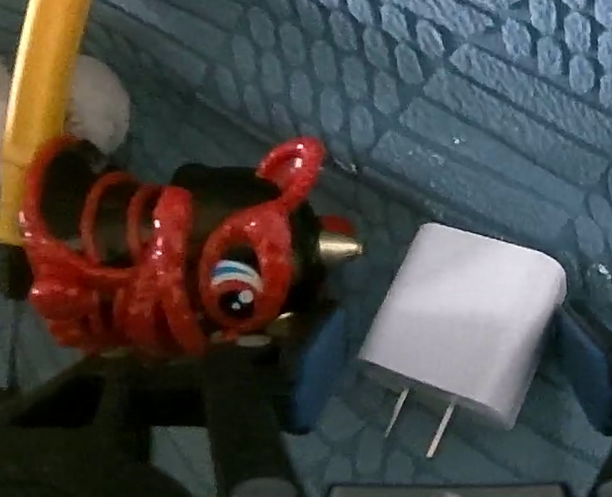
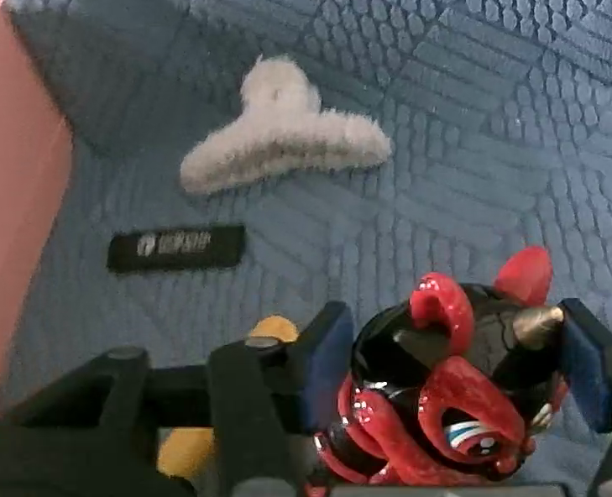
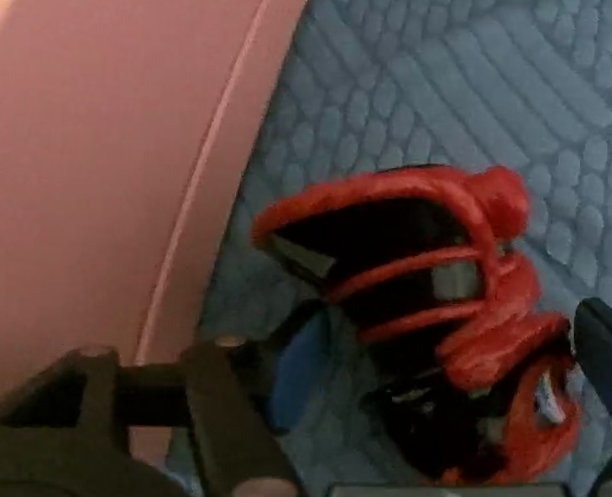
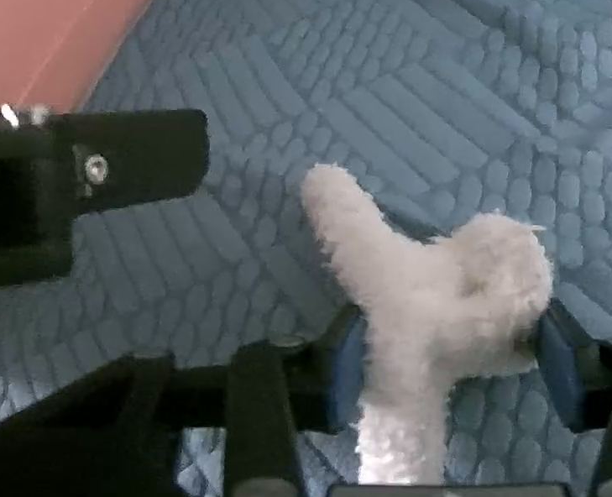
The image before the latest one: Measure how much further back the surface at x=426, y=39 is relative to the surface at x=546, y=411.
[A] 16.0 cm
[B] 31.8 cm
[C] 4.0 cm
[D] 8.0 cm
D
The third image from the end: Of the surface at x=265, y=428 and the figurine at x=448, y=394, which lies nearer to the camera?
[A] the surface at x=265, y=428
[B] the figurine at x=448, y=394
A
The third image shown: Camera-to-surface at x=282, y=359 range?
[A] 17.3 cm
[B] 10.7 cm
B
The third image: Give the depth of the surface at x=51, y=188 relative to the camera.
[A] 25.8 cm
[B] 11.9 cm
B
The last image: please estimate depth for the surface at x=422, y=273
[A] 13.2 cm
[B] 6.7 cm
A
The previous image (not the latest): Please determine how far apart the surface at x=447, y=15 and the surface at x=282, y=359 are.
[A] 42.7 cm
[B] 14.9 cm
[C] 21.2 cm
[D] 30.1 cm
B
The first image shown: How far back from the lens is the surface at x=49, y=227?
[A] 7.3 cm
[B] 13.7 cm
B
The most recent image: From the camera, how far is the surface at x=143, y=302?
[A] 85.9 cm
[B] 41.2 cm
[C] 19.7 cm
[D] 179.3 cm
C
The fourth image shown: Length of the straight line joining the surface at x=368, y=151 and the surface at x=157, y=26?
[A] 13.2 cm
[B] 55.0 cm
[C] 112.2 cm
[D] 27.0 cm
A
